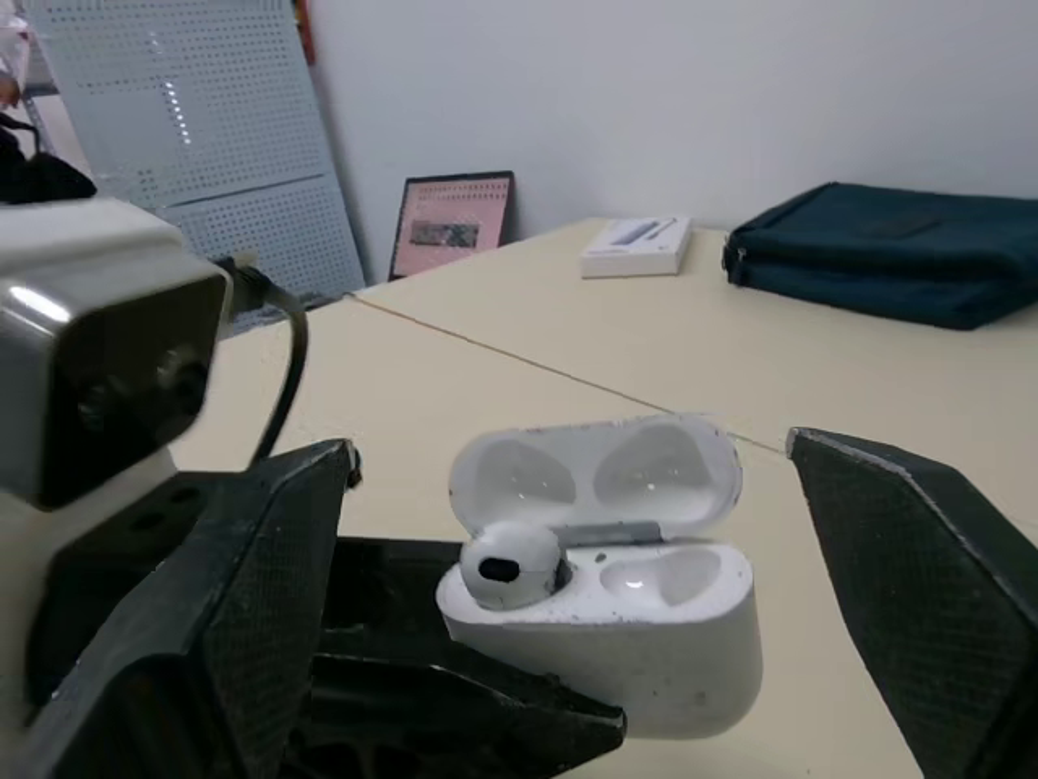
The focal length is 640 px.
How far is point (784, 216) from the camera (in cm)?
61.9
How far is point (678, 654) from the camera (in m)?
0.095
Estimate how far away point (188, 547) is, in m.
0.066
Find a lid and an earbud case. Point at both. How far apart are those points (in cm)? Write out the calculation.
Lid: pixel (646, 479), depth: about 11.3 cm
Earbud case: pixel (651, 632), depth: about 9.4 cm
Offset in the image plane: about 2.0 cm
Depth offset = 11.3 - 9.4 = 1.9 cm
Straight-line distance = sqrt(offset in the image plane^2 + depth offset^2) = sqrt(2.0^2 + 1.9^2) = 2.8 cm
